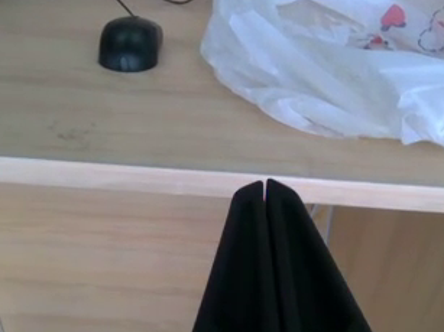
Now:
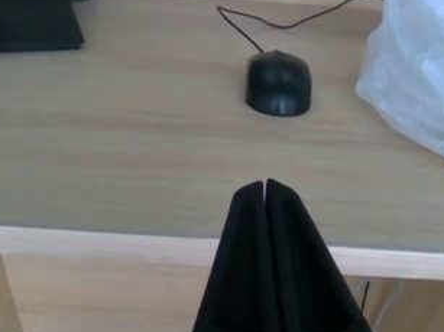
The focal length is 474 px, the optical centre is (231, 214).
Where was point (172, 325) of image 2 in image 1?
[118, 300]
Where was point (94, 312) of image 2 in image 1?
[43, 286]
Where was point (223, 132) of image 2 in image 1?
[63, 82]
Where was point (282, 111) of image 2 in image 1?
[126, 68]
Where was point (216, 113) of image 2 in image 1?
[67, 68]
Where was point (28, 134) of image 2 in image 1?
out of view
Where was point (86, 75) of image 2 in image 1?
out of view
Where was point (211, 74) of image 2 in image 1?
[84, 39]
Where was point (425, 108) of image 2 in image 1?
[239, 60]
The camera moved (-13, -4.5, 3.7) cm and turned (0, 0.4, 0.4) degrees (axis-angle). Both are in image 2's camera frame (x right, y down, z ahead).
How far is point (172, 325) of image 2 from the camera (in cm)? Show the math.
Match in image 1: (118, 300)
Lens distortion: small
Corrected for the turn = (118, 300) rotated by (0, -0.4, -0.4) degrees = (115, 301)
Parallax in x = 115 - 172 = -57 px
Pixels from centre = 115 - 231 = -116 px
Depth = (focal length * move right - pixels from centre * move ahead) / parallax = (474 * (-13) - (-116) * 3.7) / (-57) = (-6162 - (-429.2)) / (-57) = -5732.8 / (-57) = 100.6 cm
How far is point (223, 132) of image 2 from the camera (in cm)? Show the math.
Match in image 1: (63, 82)
Lens distortion: small
Corrected for the turn = (63, 82) rotated by (0, -0.4, -0.4) degrees = (58, 83)
Parallax in x = 58 - 223 = -165 px
Pixels from centre = 58 - 231 = -173 px
Depth = (focal length * move right - pixels from centre * move ahead) / parallax = (474 * (-13) - (-173) * 3.7) / (-165) = (-6162 - (-640.1)) / (-165) = -5521.9 / (-165) = 33.5 cm
